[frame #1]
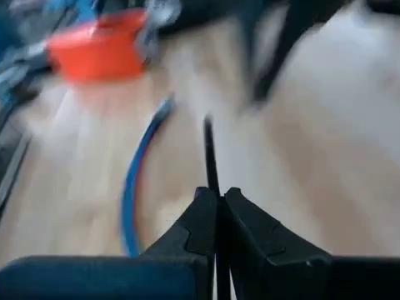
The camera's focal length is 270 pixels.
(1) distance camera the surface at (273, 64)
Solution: Estimated at 15.3 cm.
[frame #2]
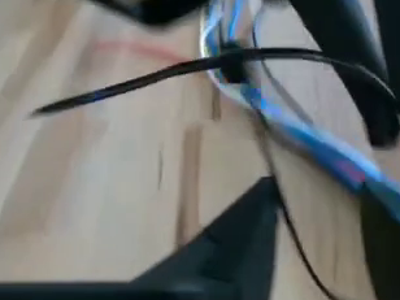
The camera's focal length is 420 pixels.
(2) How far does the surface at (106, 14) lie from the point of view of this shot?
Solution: Close to 34.4 cm.
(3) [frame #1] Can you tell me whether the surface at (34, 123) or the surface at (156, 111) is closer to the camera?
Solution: the surface at (156, 111)
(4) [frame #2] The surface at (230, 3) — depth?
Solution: It's 29.7 cm away.
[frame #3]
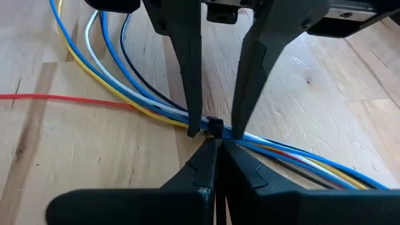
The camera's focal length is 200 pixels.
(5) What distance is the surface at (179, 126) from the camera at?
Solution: It's roughly 12.9 cm from the lens.
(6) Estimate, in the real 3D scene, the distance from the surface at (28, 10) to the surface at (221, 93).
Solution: About 17.8 cm.
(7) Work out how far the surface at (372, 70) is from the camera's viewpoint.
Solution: Estimated at 17.9 cm.
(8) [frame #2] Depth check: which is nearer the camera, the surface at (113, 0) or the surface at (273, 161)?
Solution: Should be the surface at (113, 0).
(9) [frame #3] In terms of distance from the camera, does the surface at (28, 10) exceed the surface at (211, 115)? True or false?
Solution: True.
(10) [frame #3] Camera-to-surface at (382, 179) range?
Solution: Roughly 12.6 cm.
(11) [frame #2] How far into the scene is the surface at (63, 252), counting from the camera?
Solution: I'd estimate 19.2 cm.
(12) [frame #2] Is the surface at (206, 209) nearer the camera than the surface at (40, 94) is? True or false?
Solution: True.
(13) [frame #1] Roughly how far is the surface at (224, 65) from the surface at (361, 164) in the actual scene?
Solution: Around 20.5 cm, point to point.
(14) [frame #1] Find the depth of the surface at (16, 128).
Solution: About 30.4 cm from the camera.
